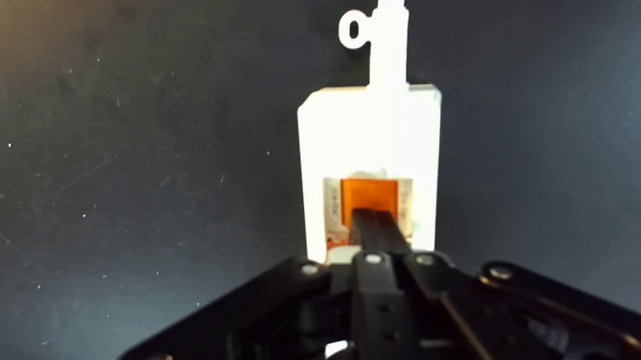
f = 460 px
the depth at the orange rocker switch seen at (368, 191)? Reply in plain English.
I'd estimate 17.5 cm.

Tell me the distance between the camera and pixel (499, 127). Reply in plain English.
Its depth is about 19.9 cm.

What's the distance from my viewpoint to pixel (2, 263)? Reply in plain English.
Its depth is about 29.4 cm.

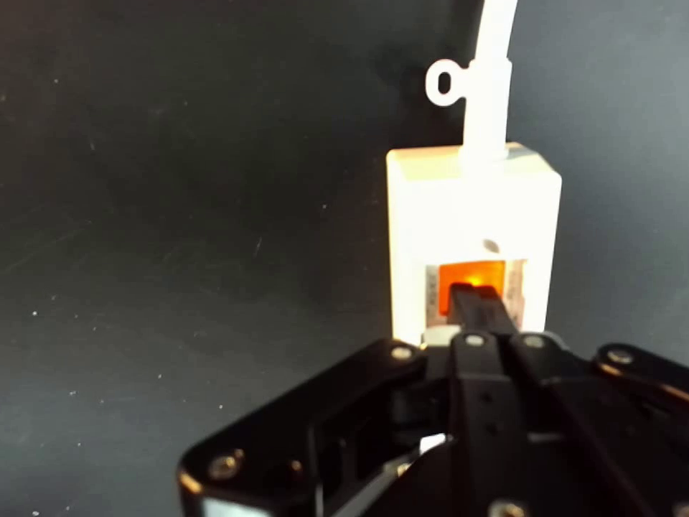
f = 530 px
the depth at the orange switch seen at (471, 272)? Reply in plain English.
I'd estimate 17.2 cm.

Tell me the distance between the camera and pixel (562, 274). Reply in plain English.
Its depth is about 21.6 cm.

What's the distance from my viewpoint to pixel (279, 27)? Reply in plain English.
Its depth is about 17.6 cm.

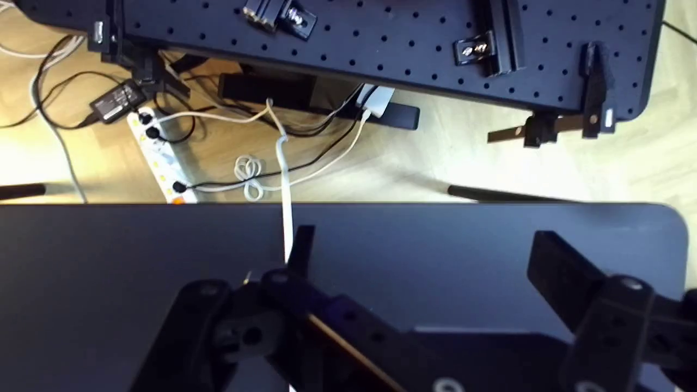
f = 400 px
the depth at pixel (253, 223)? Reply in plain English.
I'd estimate 48.4 cm.

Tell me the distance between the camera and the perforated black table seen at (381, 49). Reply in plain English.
Its depth is about 41.7 cm.

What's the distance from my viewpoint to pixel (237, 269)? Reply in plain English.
Its depth is about 48.6 cm.

